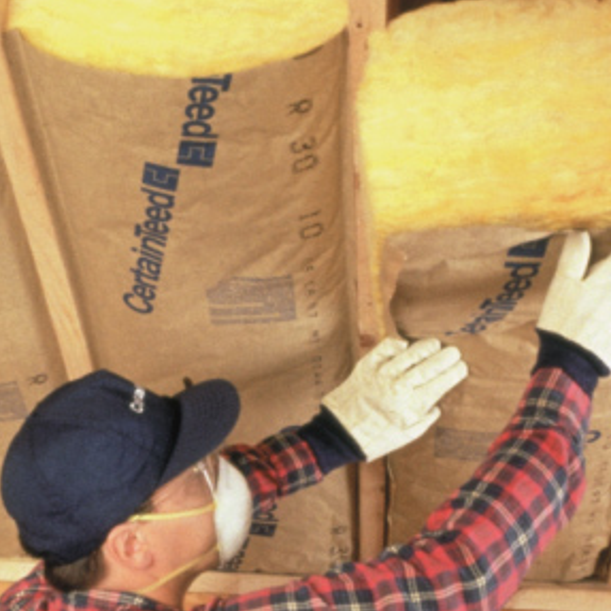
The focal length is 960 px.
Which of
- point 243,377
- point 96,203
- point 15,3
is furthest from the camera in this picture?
point 243,377

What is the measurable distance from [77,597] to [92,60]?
2.63ft

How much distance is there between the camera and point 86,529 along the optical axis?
4.84 feet

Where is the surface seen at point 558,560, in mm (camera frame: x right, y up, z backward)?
(590, -578, -2325)

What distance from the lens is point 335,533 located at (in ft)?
7.75

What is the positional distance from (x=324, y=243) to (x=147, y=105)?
0.41 meters

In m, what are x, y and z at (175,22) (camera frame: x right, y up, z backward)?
(-0.19, 0.41, -1.36)

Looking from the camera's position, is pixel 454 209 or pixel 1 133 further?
pixel 1 133

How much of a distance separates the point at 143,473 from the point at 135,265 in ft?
1.32

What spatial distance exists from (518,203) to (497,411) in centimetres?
90

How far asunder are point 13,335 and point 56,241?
324 millimetres

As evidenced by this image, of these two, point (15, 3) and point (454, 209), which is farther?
point (15, 3)

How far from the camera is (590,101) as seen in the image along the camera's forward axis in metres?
1.11

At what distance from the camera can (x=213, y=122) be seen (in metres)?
1.46

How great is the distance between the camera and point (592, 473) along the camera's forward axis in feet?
6.69

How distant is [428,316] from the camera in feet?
4.54

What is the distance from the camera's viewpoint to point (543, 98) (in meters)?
1.12

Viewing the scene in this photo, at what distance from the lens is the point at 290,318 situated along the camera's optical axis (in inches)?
70.9

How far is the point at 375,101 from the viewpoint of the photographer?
1158mm

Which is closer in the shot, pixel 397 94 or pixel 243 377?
pixel 397 94

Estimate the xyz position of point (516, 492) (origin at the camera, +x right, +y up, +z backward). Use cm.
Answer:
(29, -25, -136)

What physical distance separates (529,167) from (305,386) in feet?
3.08

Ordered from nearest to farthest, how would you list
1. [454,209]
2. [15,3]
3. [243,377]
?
[454,209] < [15,3] < [243,377]
